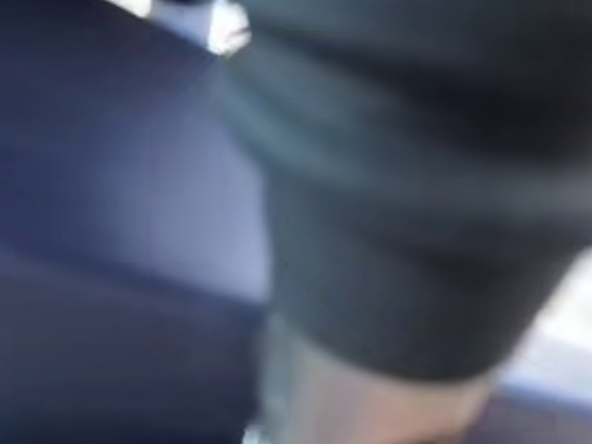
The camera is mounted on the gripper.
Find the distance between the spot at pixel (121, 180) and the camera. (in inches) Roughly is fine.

3 inches.

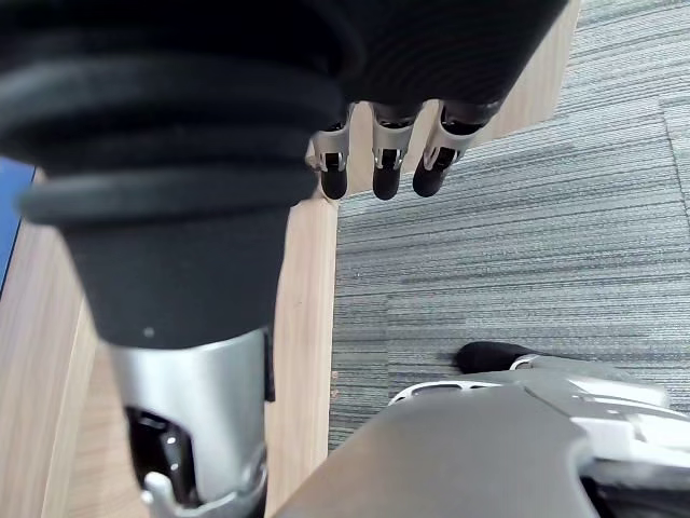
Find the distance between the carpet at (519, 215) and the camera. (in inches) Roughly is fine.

24 inches.

